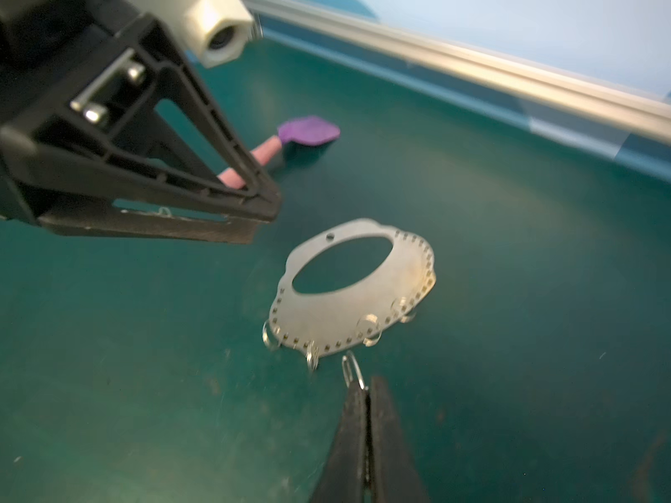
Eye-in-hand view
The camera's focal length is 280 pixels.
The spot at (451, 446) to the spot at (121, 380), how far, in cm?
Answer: 25.2 cm
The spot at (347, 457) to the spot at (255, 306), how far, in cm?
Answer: 21.9 cm
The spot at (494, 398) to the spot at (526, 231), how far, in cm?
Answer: 18.4 cm
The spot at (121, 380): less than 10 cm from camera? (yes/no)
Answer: no
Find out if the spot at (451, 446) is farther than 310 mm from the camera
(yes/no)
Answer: no
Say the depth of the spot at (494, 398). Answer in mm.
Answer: 216 mm
